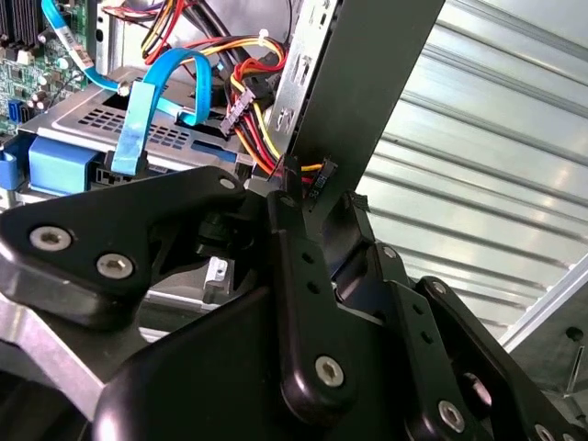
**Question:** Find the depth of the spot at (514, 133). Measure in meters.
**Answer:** about 0.349 m

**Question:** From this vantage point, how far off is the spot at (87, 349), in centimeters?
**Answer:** about 6.1 cm

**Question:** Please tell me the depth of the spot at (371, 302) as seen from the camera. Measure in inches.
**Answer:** about 4.1 in

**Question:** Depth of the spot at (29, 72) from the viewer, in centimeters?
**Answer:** about 29.1 cm

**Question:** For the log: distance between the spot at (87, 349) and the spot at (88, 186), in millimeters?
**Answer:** about 158 mm

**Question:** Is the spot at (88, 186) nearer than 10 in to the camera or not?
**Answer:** yep

